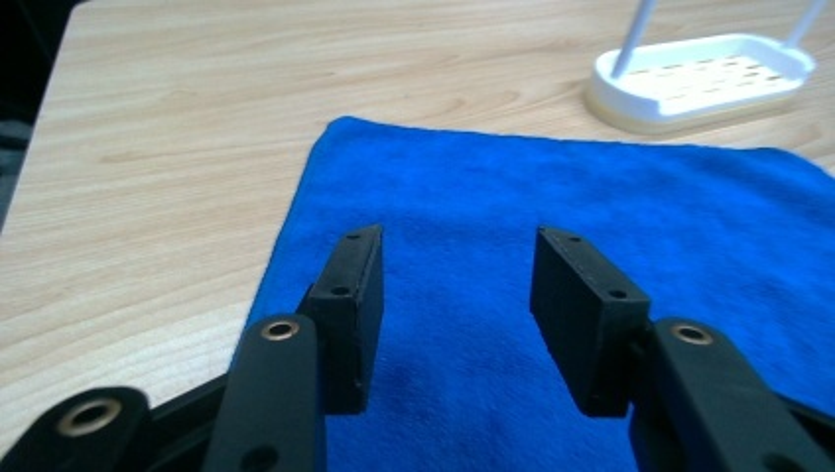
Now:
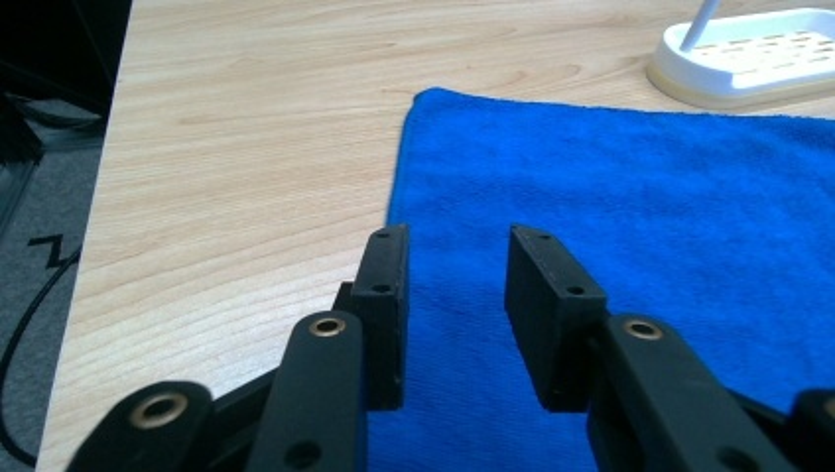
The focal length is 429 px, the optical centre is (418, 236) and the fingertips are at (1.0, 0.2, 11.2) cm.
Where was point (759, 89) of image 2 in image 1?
[687, 115]
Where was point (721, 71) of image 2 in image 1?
[647, 99]
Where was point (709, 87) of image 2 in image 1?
[639, 113]
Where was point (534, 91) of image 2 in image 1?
[469, 119]
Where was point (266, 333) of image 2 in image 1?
[169, 389]
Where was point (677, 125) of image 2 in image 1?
[587, 154]
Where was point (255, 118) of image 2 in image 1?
[182, 155]
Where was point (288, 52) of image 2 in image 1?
[224, 83]
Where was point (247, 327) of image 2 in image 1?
[149, 383]
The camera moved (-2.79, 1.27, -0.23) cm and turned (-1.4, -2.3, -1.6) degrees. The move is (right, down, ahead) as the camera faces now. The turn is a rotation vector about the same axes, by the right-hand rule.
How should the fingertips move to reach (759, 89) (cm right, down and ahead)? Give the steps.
In image 1: (687, 115)
Lens distortion: small
With the camera's turn undone = (687, 115) rotated by (1.4, 2.3, 1.6) degrees = (717, 108)
Disparity in x = 717 - 759 = -42 px
Pixels from centre = 717 - 418 = 299 px
Depth = (focal length * move right - pixels from centre * move ahead) / disparity = (429 * (-2.79) - 299 * (-0.23)) / (-42) = (-1196.91 - (-68.77)) / (-42) = -1128.14 / (-42) = 26.9 cm
Right of the camera: about 21.6 cm
Down from the camera: about -9.4 cm
Offset = (right, down, depth) - fingertips = (21.6, -9.4, 26.9) - (1.0, 0.2, 11.2) = (20.6, -9.6, 15.7) cm
Between the fingers? no
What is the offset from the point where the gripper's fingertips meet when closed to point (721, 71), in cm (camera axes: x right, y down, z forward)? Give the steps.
In image 1: (647, 99)
Lens distortion: small
With the camera's turn undone = (647, 99) rotated by (1.4, 2.3, 1.6) degrees = (676, 91)
Disparity in x = 676 - 721 = -45 px
Pixels from centre = 676 - 418 = 258 px
Depth = (focal length * move right - pixels from centre * move ahead) / disparity = (429 * (-2.79) - 258 * (-0.23)) / (-45) = (-1196.91 - (-59.34)) / (-45) = -1137.57 / (-45) = 25.3 cm
Right of the camera: about 18.1 cm
Down from the camera: about -9.9 cm
Offset = (right, down, depth) - fingertips = (18.1, -9.9, 25.3) - (1.0, 0.2, 11.2) = (17.1, -10.1, 14.1) cm
Between the fingers? no
